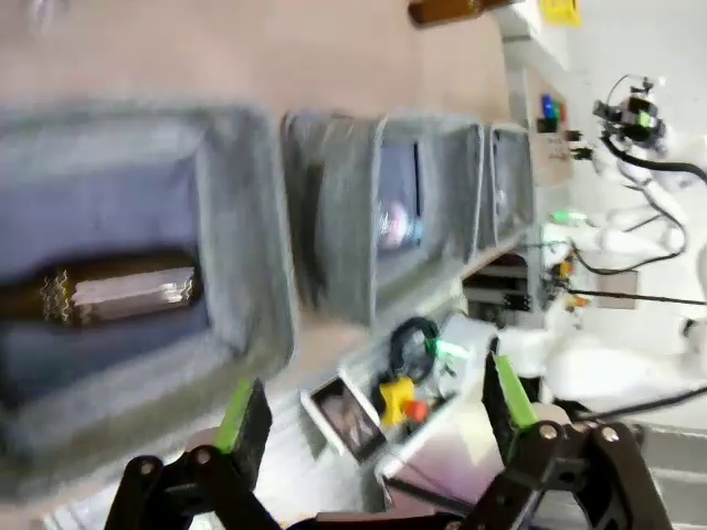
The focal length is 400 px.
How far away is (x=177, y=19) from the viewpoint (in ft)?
0.925

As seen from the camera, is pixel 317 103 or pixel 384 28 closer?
pixel 317 103

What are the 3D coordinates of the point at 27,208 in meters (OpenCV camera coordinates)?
(-0.232, -0.045, 0.213)

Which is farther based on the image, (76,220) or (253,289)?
(253,289)

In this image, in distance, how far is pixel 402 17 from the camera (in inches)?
21.12

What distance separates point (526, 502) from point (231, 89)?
383mm

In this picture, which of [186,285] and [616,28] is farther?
[616,28]

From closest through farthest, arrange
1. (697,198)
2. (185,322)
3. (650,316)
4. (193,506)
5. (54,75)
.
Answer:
(193,506) < (54,75) < (185,322) < (697,198) < (650,316)

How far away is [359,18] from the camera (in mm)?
464

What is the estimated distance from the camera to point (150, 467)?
0.089 metres

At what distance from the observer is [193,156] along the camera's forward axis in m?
0.316

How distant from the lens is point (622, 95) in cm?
236.8

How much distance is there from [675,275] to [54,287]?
3518 mm

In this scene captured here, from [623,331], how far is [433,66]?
10.511 feet

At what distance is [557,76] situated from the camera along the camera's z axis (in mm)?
2632

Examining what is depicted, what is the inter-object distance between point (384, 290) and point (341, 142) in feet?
0.733

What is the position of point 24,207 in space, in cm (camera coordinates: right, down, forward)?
(-23.3, -4.6, 21.2)

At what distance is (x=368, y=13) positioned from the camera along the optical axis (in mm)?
476

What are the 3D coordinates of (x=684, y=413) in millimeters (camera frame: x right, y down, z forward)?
(2987, 1289, 2567)

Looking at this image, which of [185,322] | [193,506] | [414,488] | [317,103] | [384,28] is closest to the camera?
[193,506]

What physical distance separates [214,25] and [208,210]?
17.9 cm

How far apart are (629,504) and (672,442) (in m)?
3.981

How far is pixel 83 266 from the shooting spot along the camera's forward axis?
0.227 m
